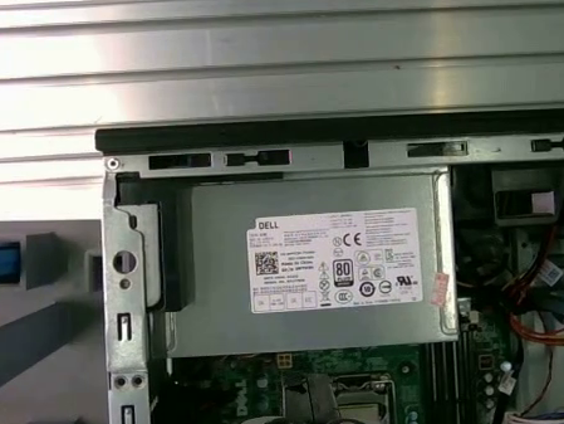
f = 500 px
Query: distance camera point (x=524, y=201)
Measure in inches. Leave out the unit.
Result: 9.1
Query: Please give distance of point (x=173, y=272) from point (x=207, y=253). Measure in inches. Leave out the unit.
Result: 0.7
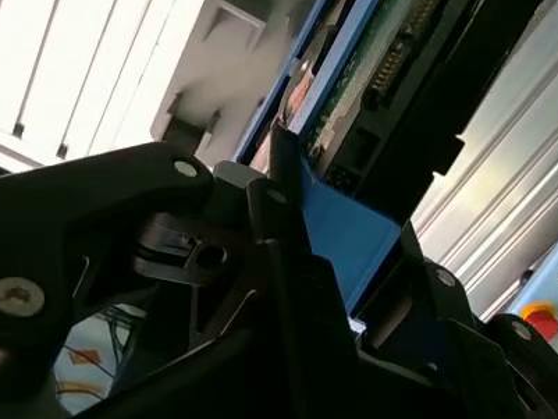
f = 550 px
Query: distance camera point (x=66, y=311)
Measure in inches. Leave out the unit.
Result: 2.8
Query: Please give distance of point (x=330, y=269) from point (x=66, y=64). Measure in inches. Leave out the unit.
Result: 16.4
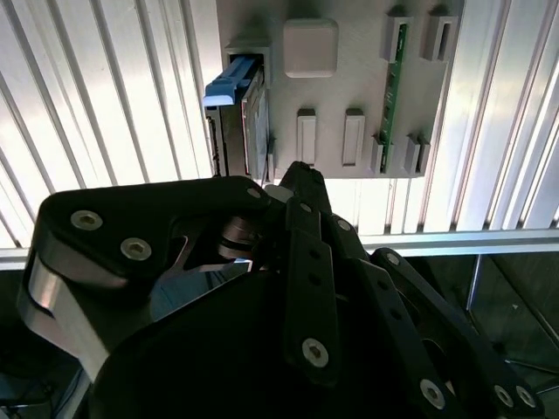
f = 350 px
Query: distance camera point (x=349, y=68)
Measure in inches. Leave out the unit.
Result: 12.5
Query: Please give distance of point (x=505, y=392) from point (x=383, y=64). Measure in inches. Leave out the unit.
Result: 11.7
